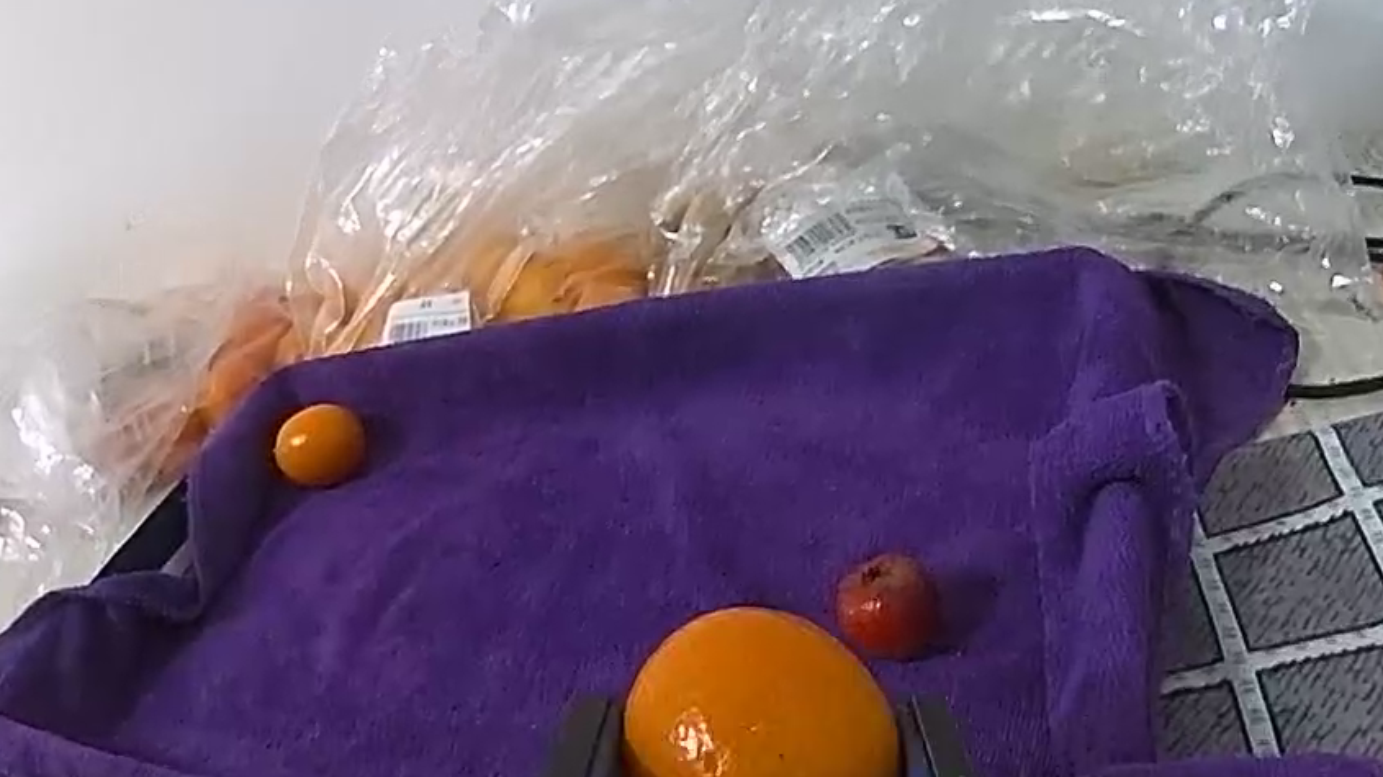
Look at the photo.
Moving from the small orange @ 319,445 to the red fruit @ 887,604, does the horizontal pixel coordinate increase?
Yes
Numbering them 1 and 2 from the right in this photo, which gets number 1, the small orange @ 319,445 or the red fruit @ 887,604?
The red fruit
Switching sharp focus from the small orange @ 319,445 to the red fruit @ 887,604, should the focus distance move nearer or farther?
Nearer
